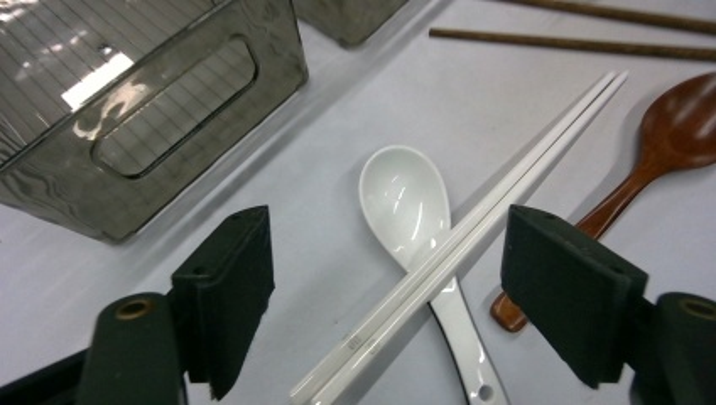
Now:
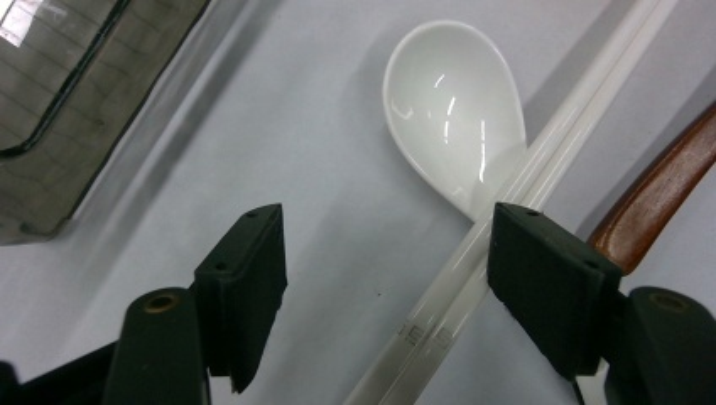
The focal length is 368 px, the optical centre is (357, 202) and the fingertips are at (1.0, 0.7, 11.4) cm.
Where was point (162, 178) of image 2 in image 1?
[205, 217]
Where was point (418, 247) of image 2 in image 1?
[370, 291]
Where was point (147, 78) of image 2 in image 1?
[215, 153]
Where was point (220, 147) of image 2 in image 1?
[249, 203]
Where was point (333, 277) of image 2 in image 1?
[306, 304]
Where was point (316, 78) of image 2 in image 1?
[322, 170]
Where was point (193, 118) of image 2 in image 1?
[236, 183]
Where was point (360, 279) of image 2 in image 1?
[324, 308]
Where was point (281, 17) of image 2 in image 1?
[308, 132]
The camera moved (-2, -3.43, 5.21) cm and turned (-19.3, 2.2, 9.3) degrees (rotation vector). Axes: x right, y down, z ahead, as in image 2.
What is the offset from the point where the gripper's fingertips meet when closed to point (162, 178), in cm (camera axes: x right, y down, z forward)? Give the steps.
In image 1: (205, 217)
Lens distortion: small
With the camera's turn undone = (205, 217) rotated by (19.3, -2.2, -9.3) degrees = (177, 117)
Parallax in y = 117 - 178 = -61 px
Pixels from centre = 117 - 202 = -85 px
Depth = (focal length * move down - pixels from centre * move ahead) / parallax = (368 * (-3.43) - (-85) * 5.21) / (-61) = (-1262.24 - (-442.85)) / (-61) = -819.39 / (-61) = 13.4 cm
Right of the camera = (x - centre x) * depth / focal length = (162 - 357) * 13.4 / 368 = -7.1 cm
Down from the camera = (y - centre y) * depth / focal length = (178 - 202) * 13.4 / 368 = -0.9 cm
From the fingertips = (right, down, depth) - fingertips = (-7.1, -0.9, 13.4) - (1.0, 0.7, 11.4) = (-8.1, -1.6, 2.0) cm
Between the fingers? no
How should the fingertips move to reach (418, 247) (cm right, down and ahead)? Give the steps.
In image 1: (370, 291)
Lens distortion: small
With the camera's turn undone = (370, 291) rotated by (19.3, -2.2, -9.3) degrees = (360, 164)
Parallax in y = 164 - 247 = -83 px
Pixels from centre = 164 - 202 = -38 px
Depth = (focal length * move down - pixels from centre * move ahead) / parallax = (368 * (-3.43) - (-38) * 5.21) / (-83) = (-1262.24 - (-197.98)) / (-83) = -1064.26 / (-83) = 12.8 cm
Right of the camera = (x - centre x) * depth / focal length = (418 - 357) * 12.8 / 368 = 2.1 cm
Down from the camera = (y - centre y) * depth / focal length = (247 - 202) * 12.8 / 368 = 1.6 cm
From the fingertips = (right, down, depth) - fingertips = (2.1, 1.6, 12.8) - (1.0, 0.7, 11.4) = (1.1, 0.9, 1.4) cm
Between the fingers? maybe
